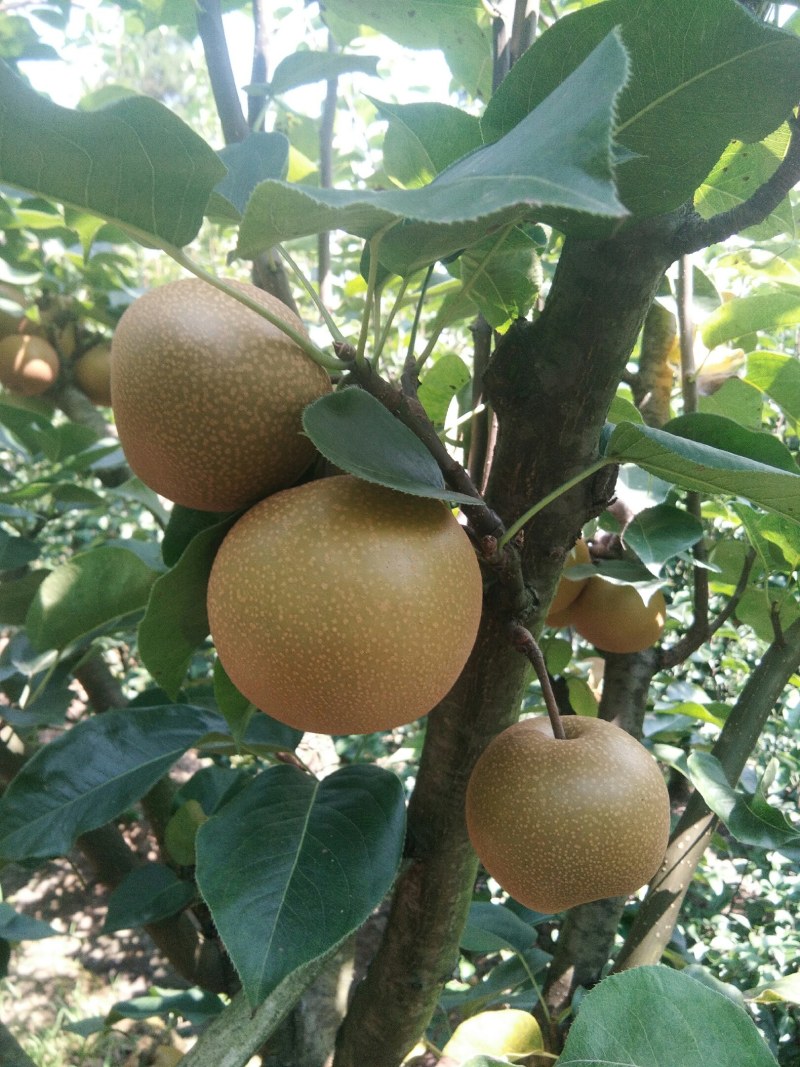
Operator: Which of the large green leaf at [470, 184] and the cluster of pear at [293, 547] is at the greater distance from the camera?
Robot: The cluster of pear, I'd say.
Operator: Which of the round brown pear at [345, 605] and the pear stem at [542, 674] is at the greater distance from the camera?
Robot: The pear stem, I'd say.
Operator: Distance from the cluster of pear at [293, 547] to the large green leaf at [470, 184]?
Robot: approx 11.8 cm
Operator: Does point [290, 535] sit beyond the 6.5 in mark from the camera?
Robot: Yes
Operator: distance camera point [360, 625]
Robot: It's 30.3 cm away.
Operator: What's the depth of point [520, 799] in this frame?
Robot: It's roughly 37.7 cm from the lens.
